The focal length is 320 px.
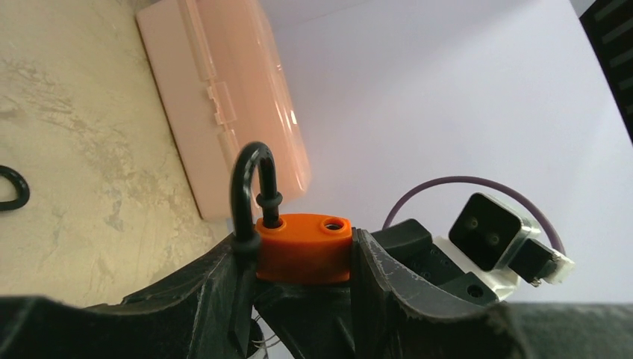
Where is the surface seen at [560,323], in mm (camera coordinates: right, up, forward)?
(24, -14, 32)

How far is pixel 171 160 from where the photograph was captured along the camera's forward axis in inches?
22.28

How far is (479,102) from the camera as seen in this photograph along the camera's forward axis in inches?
29.78

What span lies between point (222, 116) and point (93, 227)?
0.275 metres

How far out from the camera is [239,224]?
0.375ft

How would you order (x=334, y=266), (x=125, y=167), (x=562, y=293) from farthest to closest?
(x=562, y=293) → (x=125, y=167) → (x=334, y=266)

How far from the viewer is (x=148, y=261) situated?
0.438m

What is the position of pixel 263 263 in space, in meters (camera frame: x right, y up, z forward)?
(-0.023, -0.033, 0.129)

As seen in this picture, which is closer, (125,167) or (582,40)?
(125,167)

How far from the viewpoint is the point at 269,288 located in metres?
0.129

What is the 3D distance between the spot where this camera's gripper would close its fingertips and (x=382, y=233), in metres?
0.075

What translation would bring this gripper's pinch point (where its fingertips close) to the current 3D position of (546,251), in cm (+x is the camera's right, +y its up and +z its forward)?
(14.3, -1.7, 4.3)

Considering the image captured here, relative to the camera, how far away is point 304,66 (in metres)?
0.819

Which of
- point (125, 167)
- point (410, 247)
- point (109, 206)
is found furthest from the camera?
point (125, 167)

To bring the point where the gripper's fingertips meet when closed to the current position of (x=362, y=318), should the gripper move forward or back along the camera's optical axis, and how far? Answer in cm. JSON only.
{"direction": "back", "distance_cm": 4.6}

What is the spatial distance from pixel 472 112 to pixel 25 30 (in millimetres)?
792

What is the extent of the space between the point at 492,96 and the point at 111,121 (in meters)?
0.772

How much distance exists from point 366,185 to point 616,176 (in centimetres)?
54.9

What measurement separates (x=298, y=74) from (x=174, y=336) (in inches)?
32.25

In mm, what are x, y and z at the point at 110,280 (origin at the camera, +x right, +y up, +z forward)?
(-243, -113, 364)

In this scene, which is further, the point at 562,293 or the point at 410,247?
the point at 562,293

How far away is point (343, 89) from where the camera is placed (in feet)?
2.624

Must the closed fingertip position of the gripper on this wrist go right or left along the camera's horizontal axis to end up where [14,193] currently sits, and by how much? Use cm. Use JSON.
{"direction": "left", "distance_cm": 26.7}

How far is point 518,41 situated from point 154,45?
79.8 centimetres

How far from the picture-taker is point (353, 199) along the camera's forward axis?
769mm

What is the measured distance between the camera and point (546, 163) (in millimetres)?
723

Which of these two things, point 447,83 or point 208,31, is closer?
point 208,31
